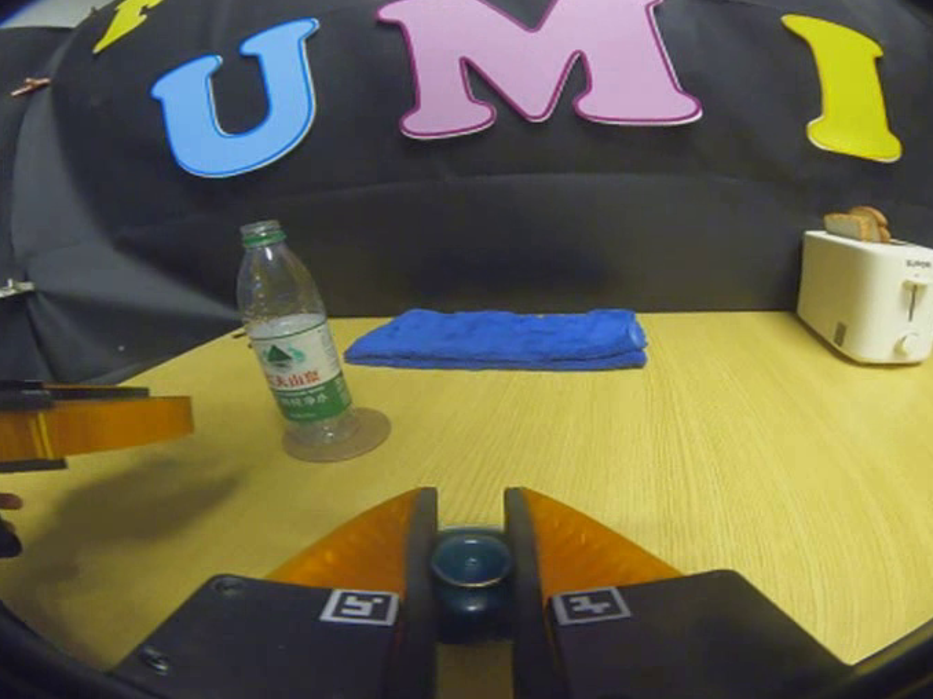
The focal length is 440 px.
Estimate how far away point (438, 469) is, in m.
0.324
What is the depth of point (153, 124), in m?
0.557
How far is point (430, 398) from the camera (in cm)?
44.6
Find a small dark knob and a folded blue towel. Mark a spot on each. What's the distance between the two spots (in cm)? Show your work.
Small dark knob: at (469, 559), depth ≈ 10.2 cm
Folded blue towel: at (500, 337), depth ≈ 54.7 cm
Offset in the image plane ≈ 7.5 cm
Depth offset = 54.7 − 10.2 = 44.5 cm
Total distance = √(offset in the image plane² + depth offset²) = √(7.5² + 44.5²) = 45.1 cm
